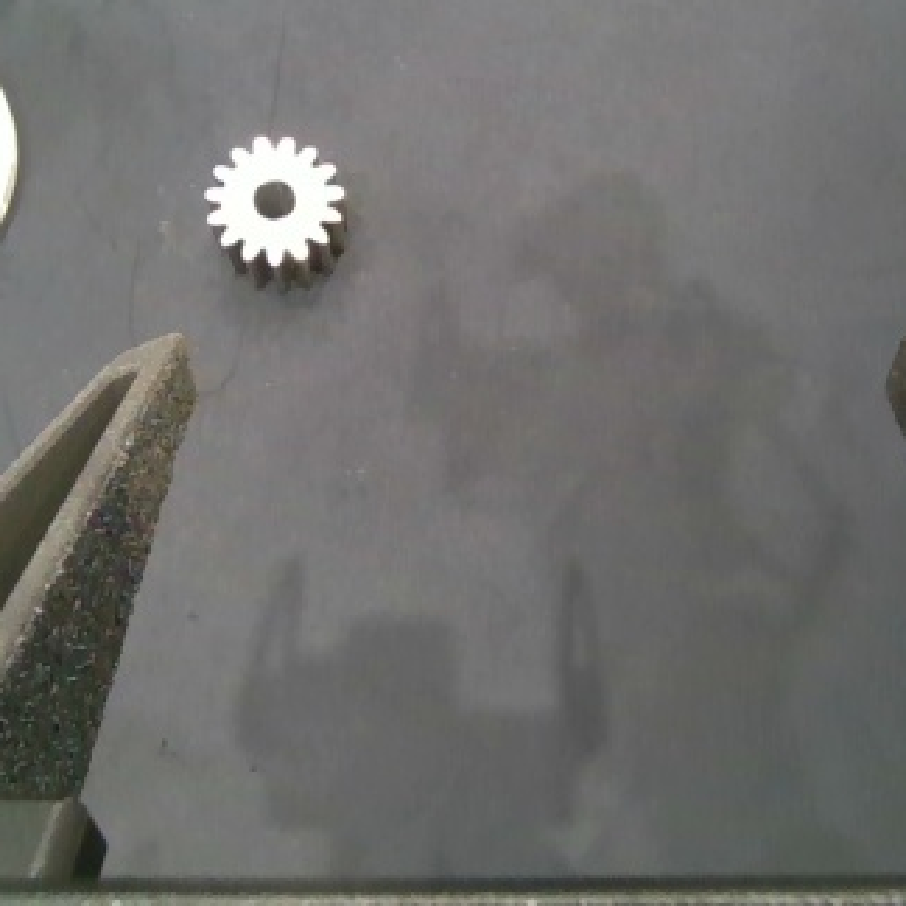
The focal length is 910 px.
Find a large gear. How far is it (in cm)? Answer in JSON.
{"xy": [281, 202], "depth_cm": 35.1}
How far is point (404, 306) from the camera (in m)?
0.360
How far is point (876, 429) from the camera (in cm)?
36.3
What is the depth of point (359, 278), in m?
0.361
